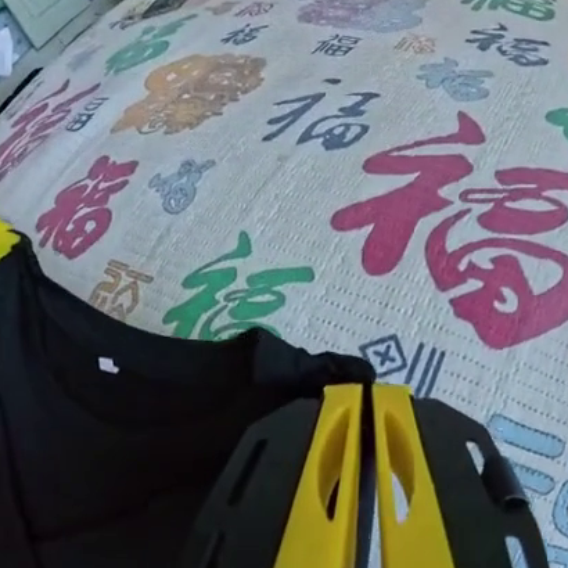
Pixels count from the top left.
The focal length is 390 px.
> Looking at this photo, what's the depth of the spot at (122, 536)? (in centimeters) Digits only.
23.2
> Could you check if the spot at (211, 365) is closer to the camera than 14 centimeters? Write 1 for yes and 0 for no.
0
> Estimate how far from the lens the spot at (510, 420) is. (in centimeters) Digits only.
20.7
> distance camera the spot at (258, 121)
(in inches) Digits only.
15.7
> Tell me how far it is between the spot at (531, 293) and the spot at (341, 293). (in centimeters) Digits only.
13.9
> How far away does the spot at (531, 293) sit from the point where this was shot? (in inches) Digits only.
9.7
